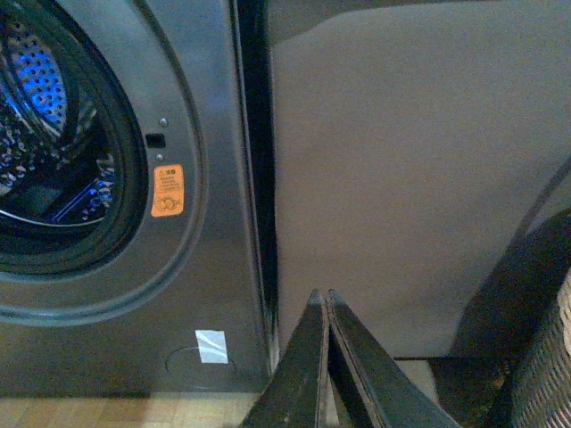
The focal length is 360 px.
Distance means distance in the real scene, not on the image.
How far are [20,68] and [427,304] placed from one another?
0.789 meters

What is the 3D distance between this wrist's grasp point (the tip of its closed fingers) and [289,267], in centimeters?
35.8

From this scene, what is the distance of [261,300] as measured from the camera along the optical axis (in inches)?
18.55

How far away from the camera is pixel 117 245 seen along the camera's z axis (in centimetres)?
42.8

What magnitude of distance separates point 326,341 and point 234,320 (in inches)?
16.43

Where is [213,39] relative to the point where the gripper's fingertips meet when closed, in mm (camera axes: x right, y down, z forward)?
(-67, -170, 191)

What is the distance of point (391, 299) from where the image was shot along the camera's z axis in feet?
1.575

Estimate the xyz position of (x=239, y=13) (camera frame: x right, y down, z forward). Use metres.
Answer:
(-0.039, -0.173, 0.298)

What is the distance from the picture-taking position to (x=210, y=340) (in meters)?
0.500

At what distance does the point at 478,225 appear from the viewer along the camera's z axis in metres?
0.407

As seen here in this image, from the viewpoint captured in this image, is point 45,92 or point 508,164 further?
point 45,92

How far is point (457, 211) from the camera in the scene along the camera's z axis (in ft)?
1.304

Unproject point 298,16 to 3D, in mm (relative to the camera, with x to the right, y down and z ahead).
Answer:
(11, -172, 300)

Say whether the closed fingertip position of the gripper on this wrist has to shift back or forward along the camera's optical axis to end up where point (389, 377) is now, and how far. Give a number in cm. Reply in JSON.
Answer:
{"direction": "back", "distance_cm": 3.4}

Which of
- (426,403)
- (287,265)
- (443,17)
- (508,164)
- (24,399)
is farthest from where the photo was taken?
(24,399)

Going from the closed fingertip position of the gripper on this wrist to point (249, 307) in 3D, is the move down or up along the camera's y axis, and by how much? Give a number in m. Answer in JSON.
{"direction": "down", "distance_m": 0.093}

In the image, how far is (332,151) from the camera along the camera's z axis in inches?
14.27

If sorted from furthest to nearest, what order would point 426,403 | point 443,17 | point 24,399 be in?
point 24,399 > point 443,17 > point 426,403

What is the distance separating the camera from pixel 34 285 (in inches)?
18.10

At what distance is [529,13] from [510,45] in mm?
25

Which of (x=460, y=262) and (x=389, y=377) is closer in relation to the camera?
(x=389, y=377)

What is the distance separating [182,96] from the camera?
32.0 cm

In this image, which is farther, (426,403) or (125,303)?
(125,303)

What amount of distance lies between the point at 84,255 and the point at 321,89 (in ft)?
1.138

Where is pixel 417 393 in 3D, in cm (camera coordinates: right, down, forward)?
(2.4, 3.2, 6.3)

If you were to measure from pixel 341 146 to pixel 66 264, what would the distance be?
370 millimetres

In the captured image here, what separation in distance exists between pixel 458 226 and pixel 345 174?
0.495 feet
